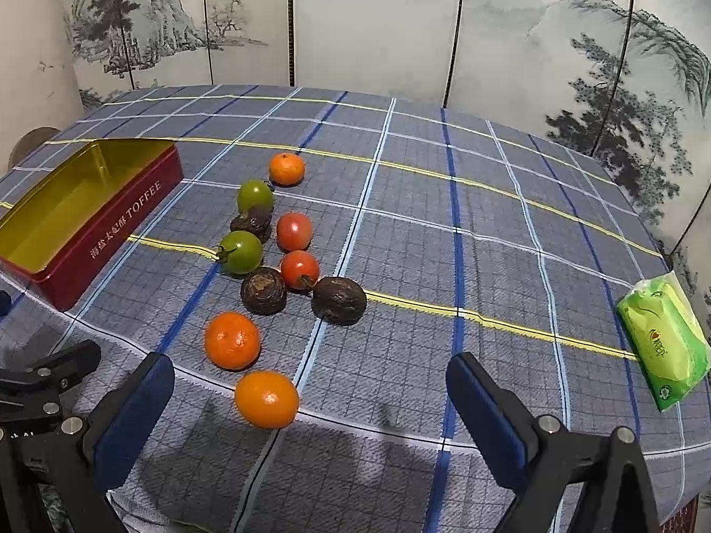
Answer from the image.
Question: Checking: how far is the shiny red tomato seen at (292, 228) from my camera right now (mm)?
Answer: 273 mm

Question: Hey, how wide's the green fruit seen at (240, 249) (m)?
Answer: 0.037 m

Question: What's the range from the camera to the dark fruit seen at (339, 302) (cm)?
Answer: 21.6 cm

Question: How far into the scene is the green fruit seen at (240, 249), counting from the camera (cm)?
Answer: 24.8 cm

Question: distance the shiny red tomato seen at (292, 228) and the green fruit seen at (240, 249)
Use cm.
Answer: 5.0 cm

